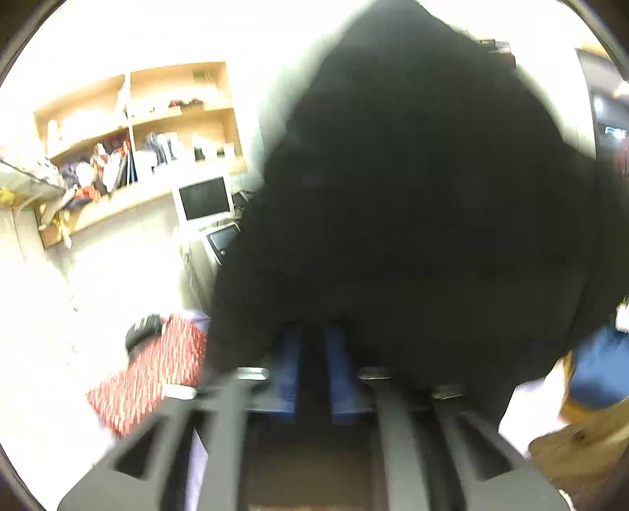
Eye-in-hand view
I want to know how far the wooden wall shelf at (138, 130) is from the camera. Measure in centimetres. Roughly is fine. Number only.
96

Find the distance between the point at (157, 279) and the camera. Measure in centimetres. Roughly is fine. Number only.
143

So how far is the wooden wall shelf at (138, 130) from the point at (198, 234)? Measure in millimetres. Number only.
771

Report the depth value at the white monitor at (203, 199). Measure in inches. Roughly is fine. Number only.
48

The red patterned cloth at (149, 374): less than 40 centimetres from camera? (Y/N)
N

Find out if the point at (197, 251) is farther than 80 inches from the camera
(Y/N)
N

